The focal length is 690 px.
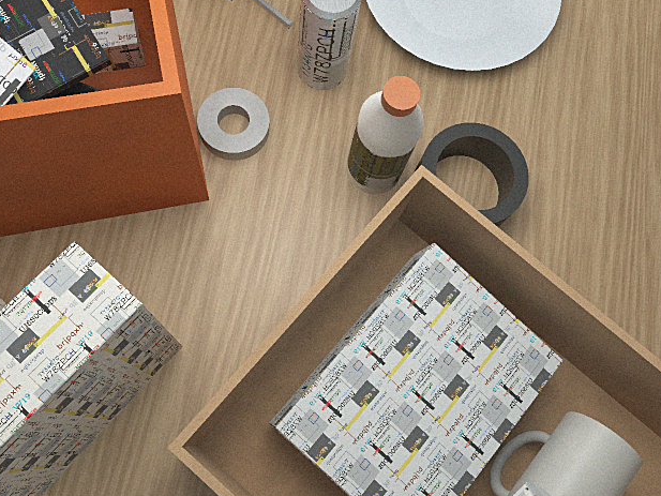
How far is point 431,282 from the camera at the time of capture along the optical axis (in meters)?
0.596

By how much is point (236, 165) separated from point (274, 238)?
0.085 m

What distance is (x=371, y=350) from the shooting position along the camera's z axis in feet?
1.889

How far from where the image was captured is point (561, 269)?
0.693 meters

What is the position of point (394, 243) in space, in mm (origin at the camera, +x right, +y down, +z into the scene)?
(63, -4, 683)

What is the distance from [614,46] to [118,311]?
0.617 meters

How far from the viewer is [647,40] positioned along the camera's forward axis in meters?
0.775

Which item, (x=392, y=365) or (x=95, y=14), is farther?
(x=95, y=14)

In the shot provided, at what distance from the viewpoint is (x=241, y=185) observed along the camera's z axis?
69.0 cm

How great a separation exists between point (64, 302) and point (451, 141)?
1.283 ft

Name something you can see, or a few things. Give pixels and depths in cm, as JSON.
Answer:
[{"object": "bottle", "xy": [385, 136], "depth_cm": 58.2}, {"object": "mug", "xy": [573, 465], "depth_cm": 55.6}, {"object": "can", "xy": [327, 28], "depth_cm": 61.3}]

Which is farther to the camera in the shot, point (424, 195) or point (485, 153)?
point (485, 153)

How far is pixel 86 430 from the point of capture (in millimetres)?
562

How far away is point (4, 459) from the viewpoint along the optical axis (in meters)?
0.436

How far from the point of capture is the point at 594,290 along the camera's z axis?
0.690 m

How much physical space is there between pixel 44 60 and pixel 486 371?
0.454 m

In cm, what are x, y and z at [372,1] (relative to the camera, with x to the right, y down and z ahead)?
(4.4, -26.2, 73.4)
